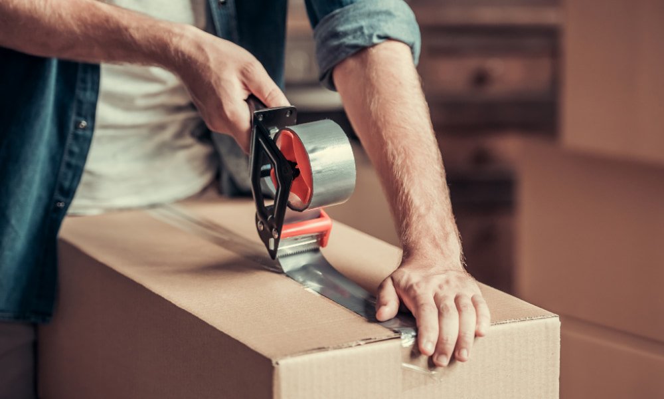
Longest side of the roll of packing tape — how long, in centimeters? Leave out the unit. 9
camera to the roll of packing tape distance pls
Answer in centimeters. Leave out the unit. 135
